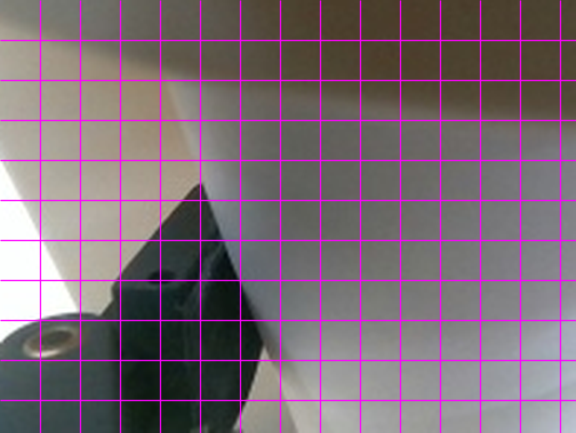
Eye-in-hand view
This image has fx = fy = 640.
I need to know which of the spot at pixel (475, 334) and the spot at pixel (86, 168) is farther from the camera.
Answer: the spot at pixel (86, 168)
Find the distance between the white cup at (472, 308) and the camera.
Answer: 5.9 cm
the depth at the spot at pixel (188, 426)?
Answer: 7.7 cm
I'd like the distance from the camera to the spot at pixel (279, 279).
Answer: 6.8 cm
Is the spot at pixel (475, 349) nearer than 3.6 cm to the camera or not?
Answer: no
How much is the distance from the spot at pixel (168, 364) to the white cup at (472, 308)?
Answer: 3.6 cm
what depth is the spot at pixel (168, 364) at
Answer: 7.5 cm
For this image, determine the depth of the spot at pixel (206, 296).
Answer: 7.7 cm
